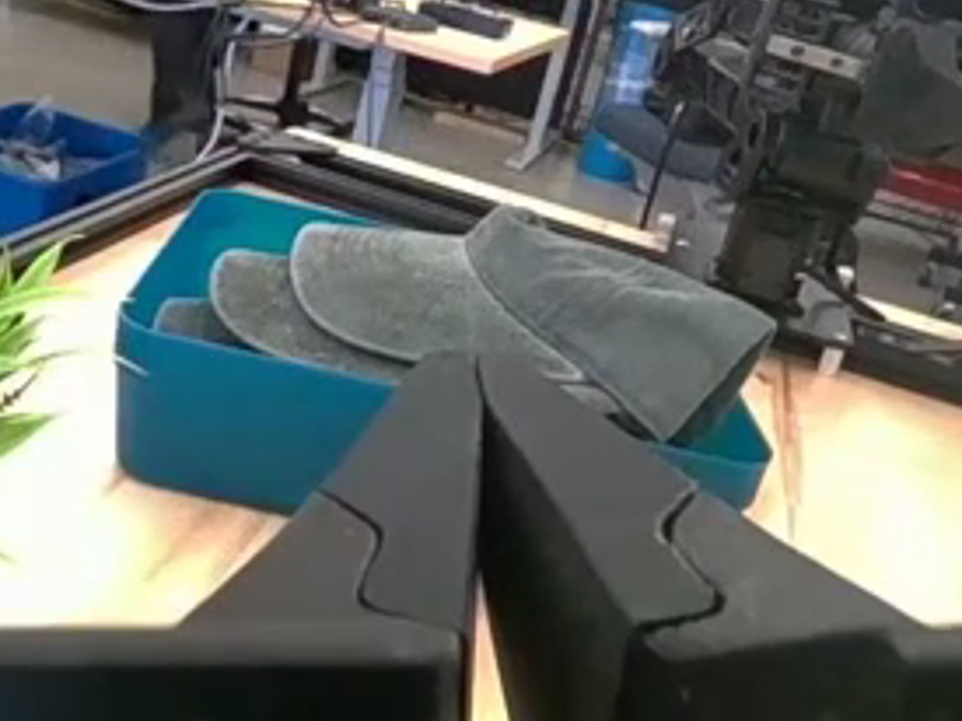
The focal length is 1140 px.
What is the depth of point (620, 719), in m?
0.062
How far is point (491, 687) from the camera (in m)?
0.384
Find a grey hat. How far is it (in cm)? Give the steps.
Location: (529, 292)
Endpoints: (297, 236), (746, 371)
Span in the image = √((746 - 297)² + (371 - 236)²) = 469 px
Actual span ≈ 19.8 cm
Distance = focal length × actual span / span in the image = 1140 × 19.8 / 469 = 48.1 cm
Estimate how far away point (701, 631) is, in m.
0.057
